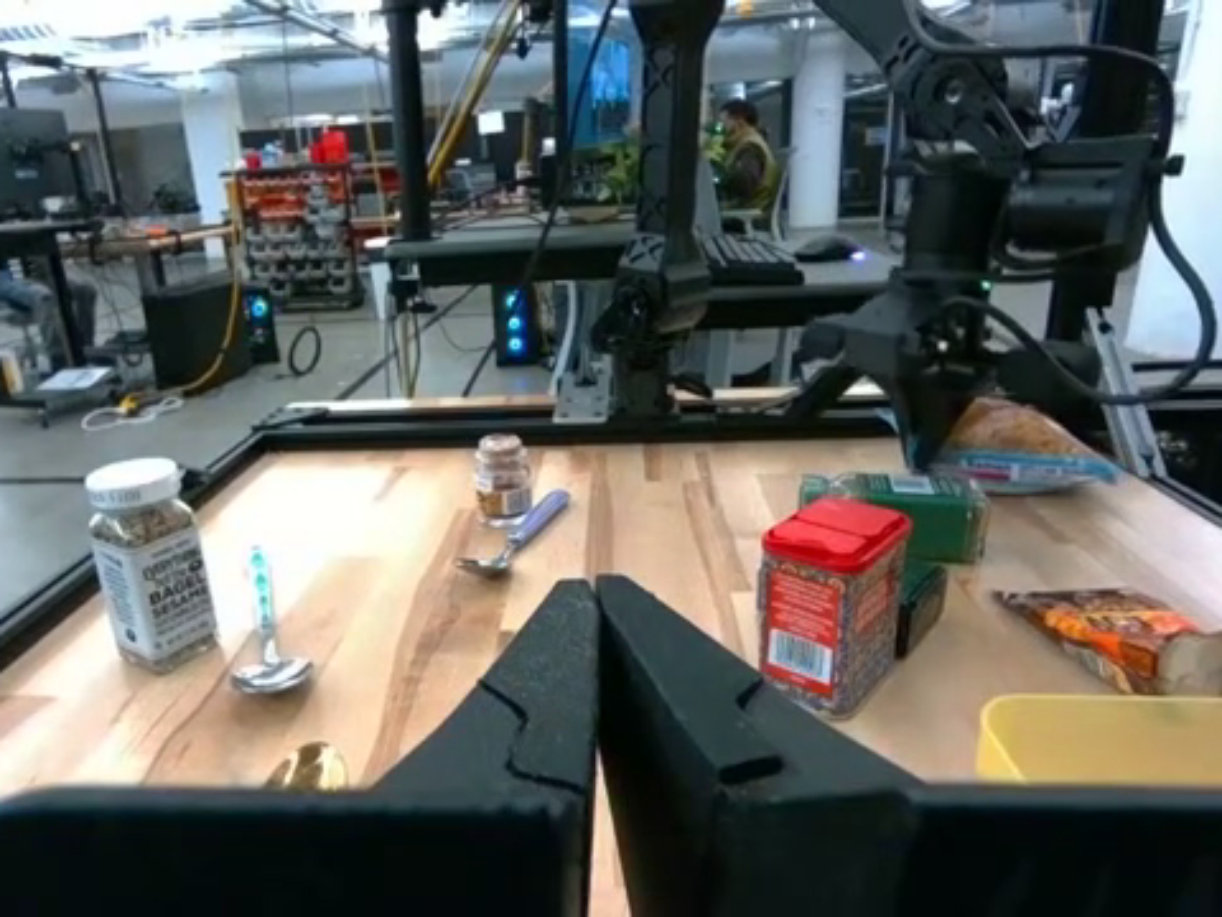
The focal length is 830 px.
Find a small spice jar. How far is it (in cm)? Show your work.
Pixel: (141, 526)
Edges: (125, 461), (176, 666)
Size in the image = √((176 - 125)² + (666 - 461)²) = 211 px
True size ≈ 11.5 cm
Distance from the camera = focal length × true size / size in the image = 830 × 11.5 / 211 = 45.2 cm
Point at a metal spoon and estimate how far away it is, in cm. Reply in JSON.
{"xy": [492, 569], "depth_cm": 52.0}
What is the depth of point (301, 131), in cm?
480.3
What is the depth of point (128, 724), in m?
0.403
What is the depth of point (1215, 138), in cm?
337.9
